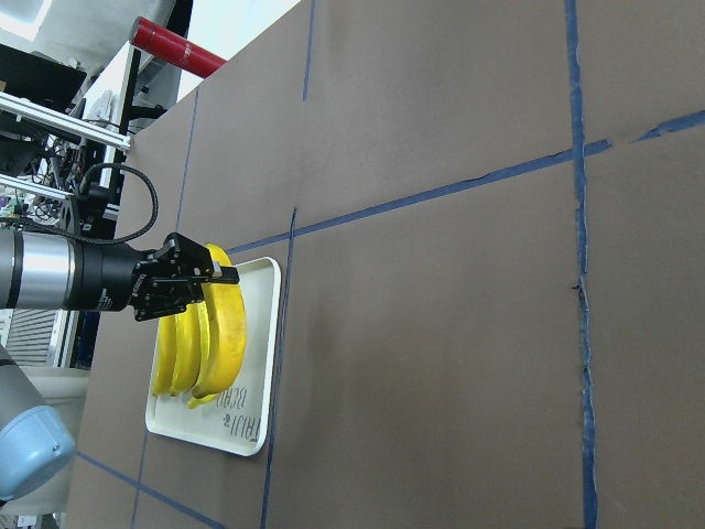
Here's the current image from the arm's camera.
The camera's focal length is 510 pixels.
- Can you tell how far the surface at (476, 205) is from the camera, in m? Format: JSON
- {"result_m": 0.483}
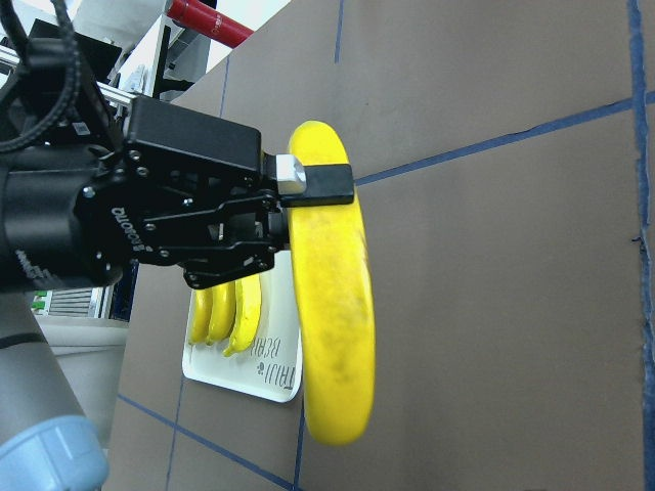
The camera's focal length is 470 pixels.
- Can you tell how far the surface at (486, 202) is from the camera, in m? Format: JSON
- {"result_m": 0.465}
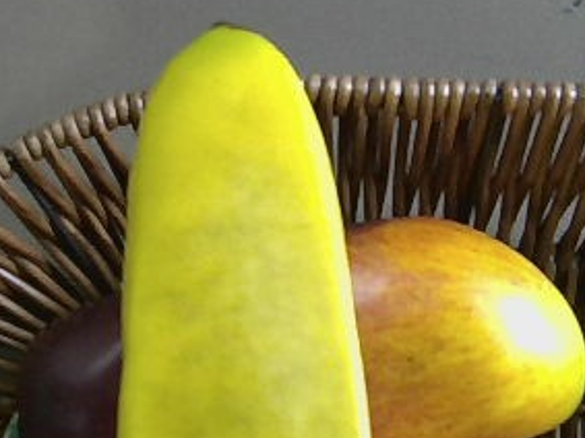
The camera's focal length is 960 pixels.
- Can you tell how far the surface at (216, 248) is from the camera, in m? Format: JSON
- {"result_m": 0.120}
